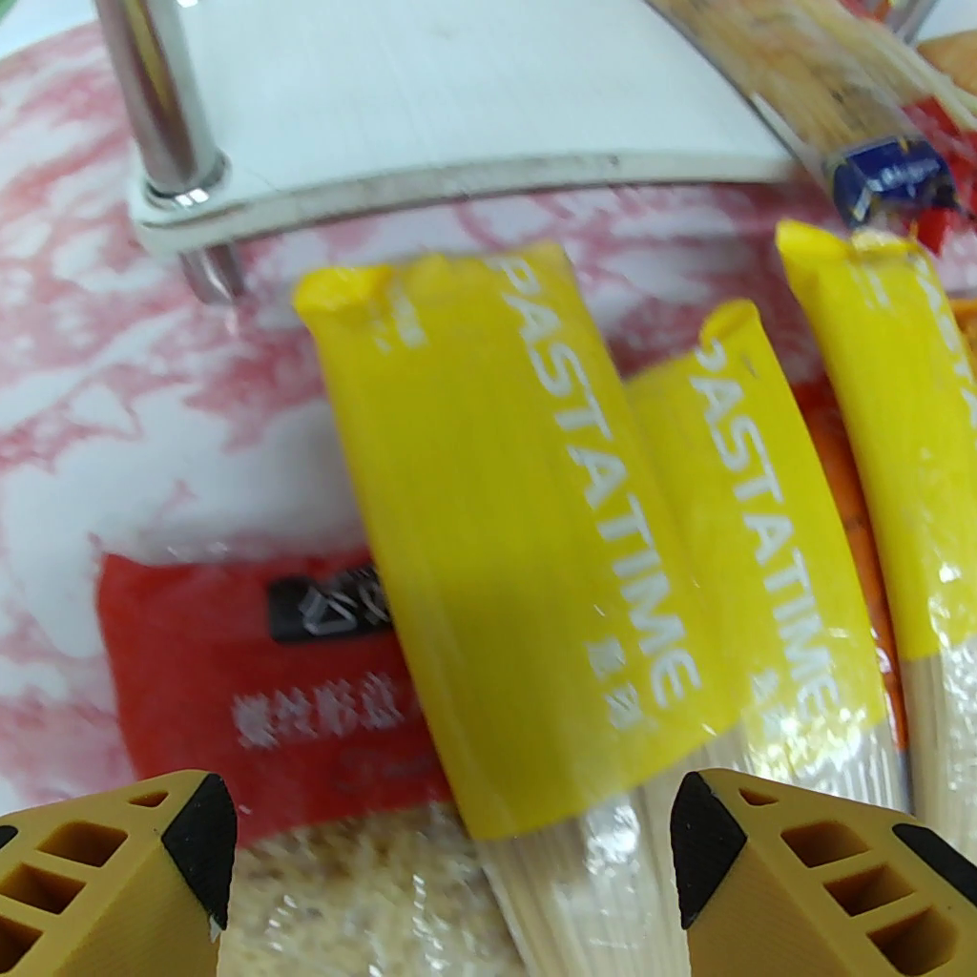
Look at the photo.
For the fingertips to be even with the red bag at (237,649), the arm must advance 64 millimetres.
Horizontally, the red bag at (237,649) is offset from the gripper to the left.
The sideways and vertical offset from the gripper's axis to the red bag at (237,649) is 48 millimetres to the left and 27 millimetres down.
